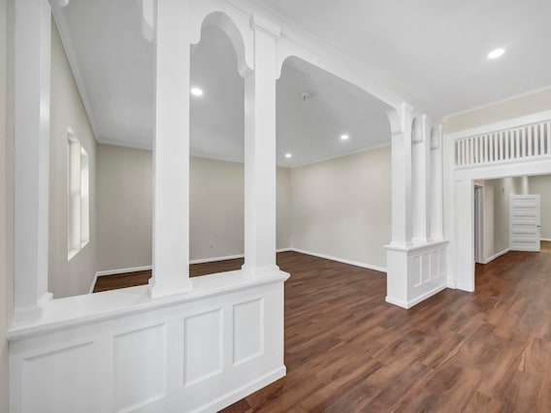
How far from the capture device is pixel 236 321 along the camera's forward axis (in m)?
1.63

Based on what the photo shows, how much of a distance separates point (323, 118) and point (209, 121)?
1.85m

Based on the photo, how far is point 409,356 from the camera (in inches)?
79.8

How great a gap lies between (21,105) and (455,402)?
299cm

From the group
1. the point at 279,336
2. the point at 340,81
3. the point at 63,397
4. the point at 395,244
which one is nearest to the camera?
the point at 63,397

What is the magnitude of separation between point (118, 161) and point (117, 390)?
4.94m

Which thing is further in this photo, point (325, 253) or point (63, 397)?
point (325, 253)

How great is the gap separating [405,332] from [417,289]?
954mm

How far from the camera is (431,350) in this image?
2104 millimetres

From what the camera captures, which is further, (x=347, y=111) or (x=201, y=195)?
(x=201, y=195)

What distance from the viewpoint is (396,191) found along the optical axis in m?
3.17

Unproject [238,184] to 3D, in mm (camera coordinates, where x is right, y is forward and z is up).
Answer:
(-1029, 6681, 616)

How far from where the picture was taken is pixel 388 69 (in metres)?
2.51

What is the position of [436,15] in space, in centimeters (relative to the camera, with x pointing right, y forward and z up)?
(128, 180, 152)

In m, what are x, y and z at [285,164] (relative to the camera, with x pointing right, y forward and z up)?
(0.34, 7.29, 1.31)

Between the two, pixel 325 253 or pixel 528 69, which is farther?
pixel 325 253

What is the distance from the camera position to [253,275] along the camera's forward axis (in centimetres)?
173

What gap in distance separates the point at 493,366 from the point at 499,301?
6.04ft

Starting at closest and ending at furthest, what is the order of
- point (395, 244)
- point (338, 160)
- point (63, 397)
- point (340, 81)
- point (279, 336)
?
point (63, 397) → point (279, 336) → point (340, 81) → point (395, 244) → point (338, 160)

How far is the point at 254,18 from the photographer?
172cm

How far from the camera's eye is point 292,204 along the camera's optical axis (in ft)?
25.1

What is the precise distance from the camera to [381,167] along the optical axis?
4.95 metres

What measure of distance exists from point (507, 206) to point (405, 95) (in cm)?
676
